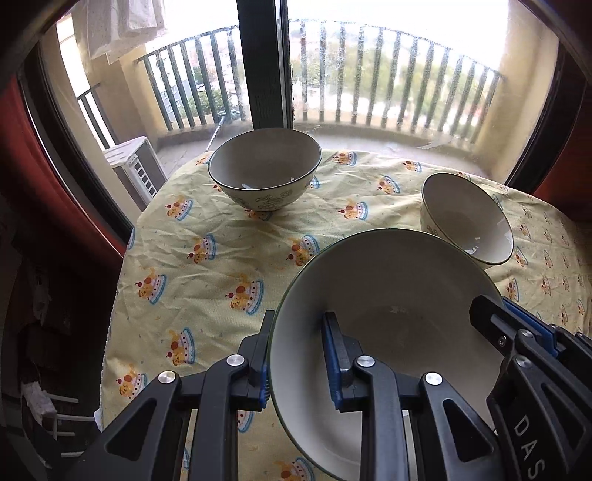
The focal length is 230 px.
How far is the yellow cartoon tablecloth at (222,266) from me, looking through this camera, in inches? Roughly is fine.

It's about 9in away.

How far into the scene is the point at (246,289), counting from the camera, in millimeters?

Estimated at 225mm.

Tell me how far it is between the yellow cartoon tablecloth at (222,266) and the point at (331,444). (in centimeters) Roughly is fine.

Close to 20cm.

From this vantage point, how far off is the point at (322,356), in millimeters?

107mm from the camera.

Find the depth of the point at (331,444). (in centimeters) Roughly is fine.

Somewhere near 7cm.

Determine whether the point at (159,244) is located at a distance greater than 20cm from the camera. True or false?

True

